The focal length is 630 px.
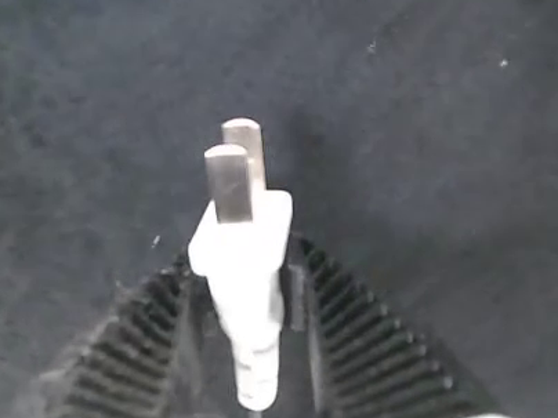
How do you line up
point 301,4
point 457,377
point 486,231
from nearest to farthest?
1. point 457,377
2. point 301,4
3. point 486,231

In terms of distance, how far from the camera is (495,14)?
11.2 centimetres

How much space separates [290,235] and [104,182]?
0.039 metres

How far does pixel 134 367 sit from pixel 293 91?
0.057m

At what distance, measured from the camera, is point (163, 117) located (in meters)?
0.122

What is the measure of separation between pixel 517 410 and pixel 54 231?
11.5 centimetres

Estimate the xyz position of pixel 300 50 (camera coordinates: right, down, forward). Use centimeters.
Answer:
(0.4, -3.0, 11.5)

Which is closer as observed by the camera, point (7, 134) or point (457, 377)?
point (457, 377)

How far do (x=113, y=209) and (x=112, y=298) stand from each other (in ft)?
0.073

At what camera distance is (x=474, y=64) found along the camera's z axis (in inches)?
4.57

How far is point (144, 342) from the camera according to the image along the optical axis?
97mm

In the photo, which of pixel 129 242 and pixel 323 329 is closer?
pixel 323 329

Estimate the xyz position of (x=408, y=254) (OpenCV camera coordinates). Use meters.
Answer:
(0.028, 0.010, 0.135)

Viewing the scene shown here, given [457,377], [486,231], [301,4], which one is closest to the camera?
[457,377]

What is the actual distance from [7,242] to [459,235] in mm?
95

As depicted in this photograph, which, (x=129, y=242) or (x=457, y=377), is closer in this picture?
(x=457, y=377)

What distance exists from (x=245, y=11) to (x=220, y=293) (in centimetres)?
5.1

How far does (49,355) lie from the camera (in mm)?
148

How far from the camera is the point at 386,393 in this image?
88 millimetres

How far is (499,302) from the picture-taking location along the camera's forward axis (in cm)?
14.0

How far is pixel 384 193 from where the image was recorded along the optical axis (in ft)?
0.421

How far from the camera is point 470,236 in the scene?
133 mm

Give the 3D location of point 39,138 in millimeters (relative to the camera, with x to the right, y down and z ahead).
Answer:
(-47, -14, 124)
